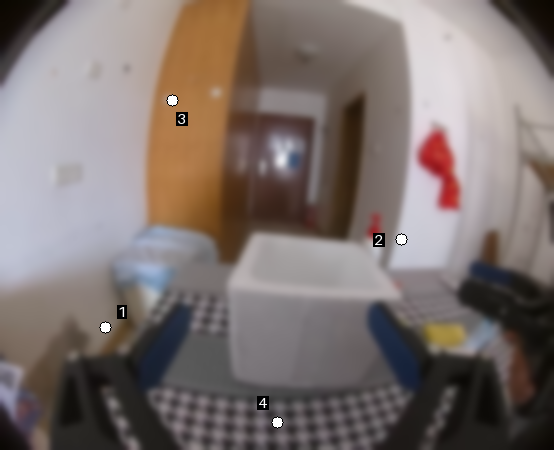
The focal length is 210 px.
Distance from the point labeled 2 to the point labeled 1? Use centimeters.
206.9 cm
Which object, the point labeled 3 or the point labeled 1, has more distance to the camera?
The point labeled 3
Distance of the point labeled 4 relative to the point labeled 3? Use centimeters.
168.3 cm
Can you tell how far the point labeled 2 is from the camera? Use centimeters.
141.8 cm
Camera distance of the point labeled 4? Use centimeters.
18.8 cm
